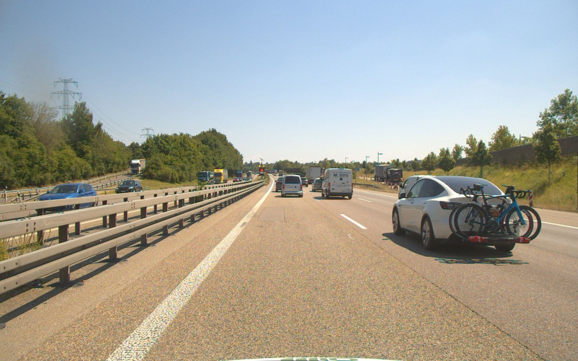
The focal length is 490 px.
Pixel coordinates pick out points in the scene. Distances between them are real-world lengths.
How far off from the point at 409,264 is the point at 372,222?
337 inches

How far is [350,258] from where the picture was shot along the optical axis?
9.53 meters

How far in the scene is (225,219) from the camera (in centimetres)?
1829

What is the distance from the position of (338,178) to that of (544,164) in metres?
25.5

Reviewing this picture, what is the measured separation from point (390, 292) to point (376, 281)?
0.70 metres

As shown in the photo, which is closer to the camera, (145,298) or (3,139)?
(145,298)

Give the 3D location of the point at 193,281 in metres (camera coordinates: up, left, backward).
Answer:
(-1.49, 1.51, -7.31)

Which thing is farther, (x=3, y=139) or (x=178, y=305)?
(x=3, y=139)

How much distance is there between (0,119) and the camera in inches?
2837

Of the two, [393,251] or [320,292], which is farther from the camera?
[393,251]

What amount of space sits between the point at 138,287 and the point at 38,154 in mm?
82304

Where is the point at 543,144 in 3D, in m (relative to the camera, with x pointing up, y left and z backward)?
(2.74, -21.53, -41.84)

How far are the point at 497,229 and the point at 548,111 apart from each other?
65.4 m

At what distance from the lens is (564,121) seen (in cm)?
6357

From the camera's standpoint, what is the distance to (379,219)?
741 inches

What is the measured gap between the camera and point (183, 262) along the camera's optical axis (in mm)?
8911

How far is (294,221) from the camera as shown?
57.7ft

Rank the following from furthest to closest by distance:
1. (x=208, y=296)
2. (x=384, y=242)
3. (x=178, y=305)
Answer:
(x=384, y=242) → (x=208, y=296) → (x=178, y=305)

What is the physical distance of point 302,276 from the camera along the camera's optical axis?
7.71 m

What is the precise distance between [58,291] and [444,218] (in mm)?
7070

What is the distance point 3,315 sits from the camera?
5.55m

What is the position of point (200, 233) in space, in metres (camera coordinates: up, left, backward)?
(-1.48, 2.57, -13.40)

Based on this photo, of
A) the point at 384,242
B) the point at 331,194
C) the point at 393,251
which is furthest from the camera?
the point at 331,194
